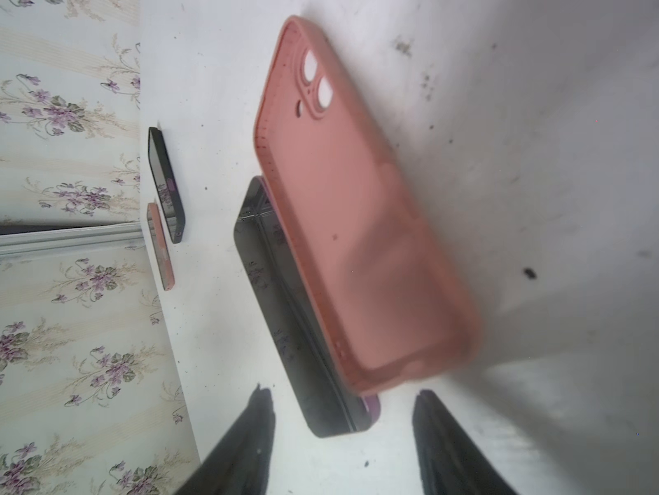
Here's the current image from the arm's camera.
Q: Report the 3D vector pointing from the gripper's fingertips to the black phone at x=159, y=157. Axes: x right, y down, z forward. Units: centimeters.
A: (-25.1, -16.3, 28.8)
